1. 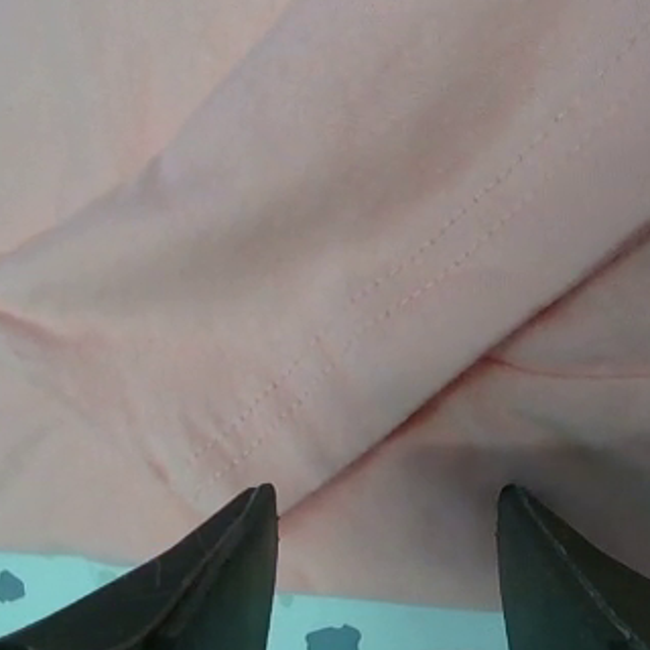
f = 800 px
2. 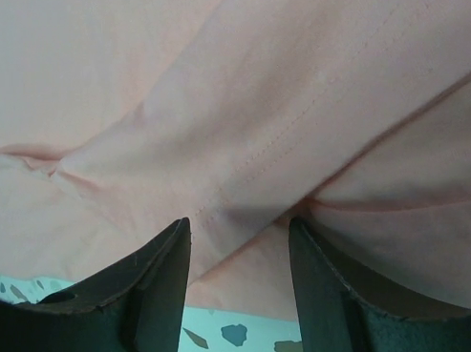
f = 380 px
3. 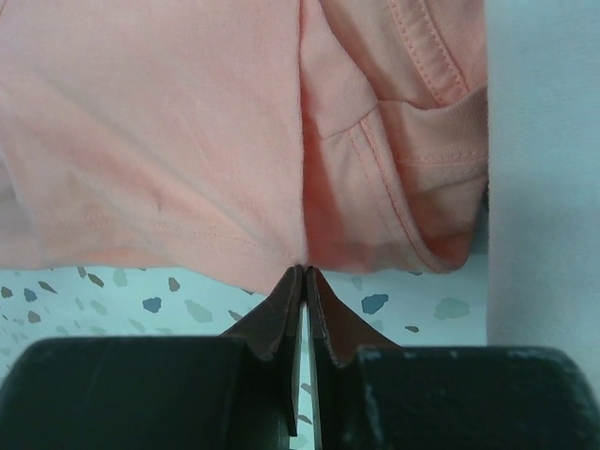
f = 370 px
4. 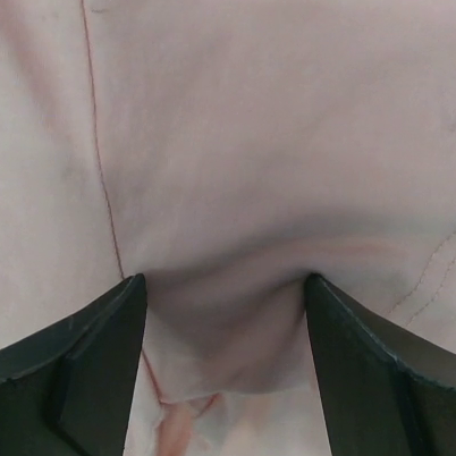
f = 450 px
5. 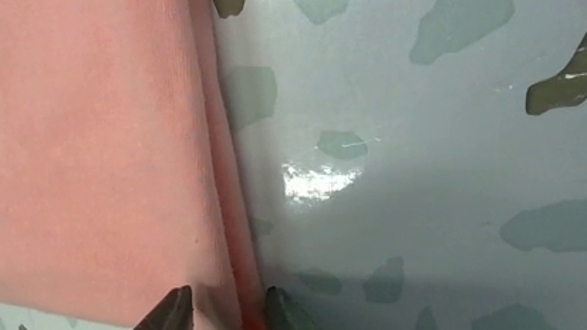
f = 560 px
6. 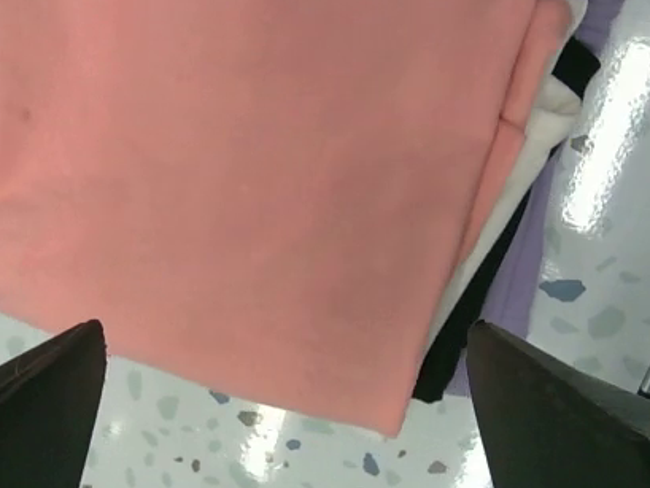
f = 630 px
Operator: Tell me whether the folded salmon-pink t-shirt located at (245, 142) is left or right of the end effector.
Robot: left
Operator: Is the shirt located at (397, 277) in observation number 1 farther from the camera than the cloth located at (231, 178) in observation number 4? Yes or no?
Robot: yes
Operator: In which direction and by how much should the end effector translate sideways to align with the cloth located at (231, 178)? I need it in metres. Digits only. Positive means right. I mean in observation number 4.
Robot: 0.002
